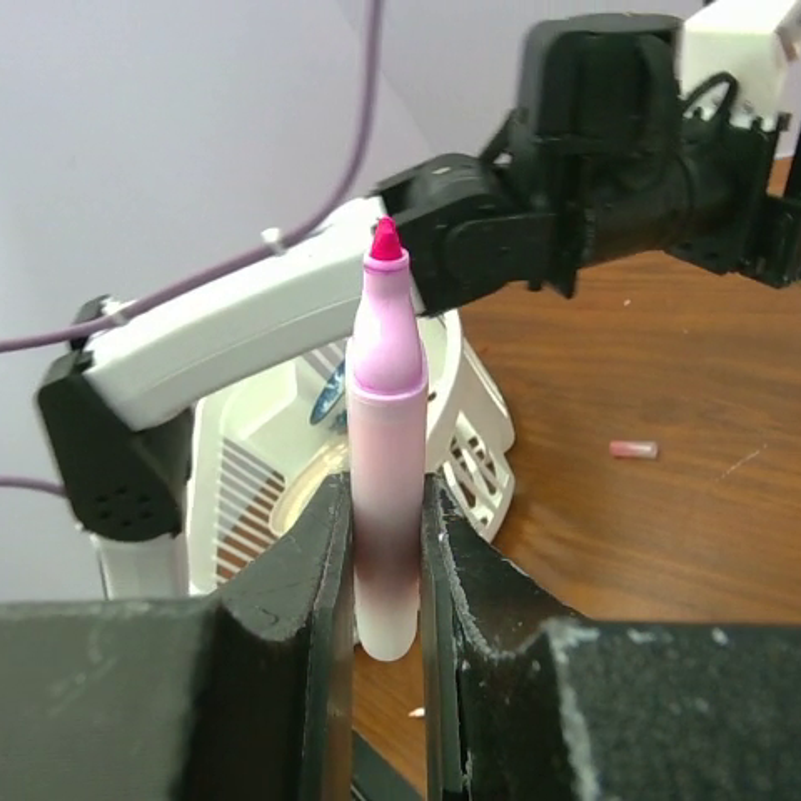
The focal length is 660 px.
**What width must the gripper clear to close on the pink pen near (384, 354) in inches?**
About 0.5 inches

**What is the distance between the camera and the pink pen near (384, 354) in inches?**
About 4.1 inches

